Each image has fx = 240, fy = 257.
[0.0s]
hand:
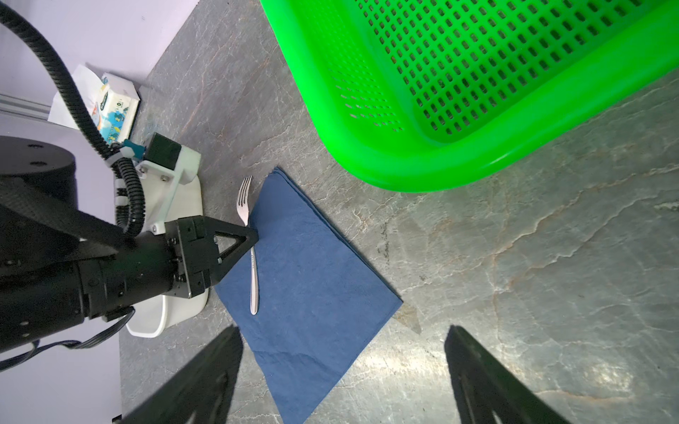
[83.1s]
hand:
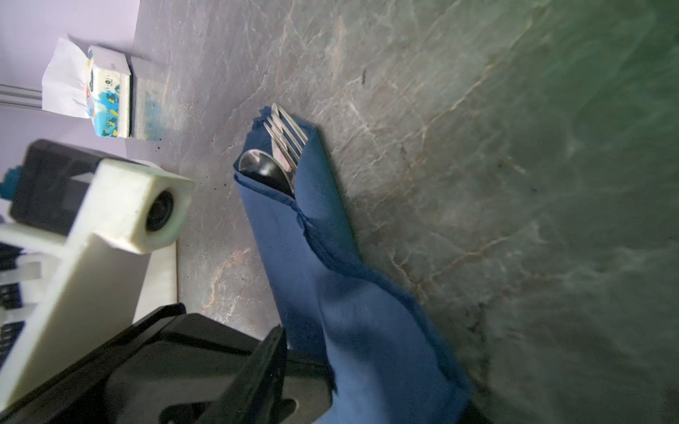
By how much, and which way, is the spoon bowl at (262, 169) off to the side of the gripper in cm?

left 4.5

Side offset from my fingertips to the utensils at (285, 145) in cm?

left 3.1

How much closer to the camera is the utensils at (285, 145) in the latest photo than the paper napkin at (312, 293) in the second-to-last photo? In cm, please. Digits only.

11.8

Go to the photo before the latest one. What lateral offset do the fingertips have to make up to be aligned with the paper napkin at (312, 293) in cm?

left 3.0

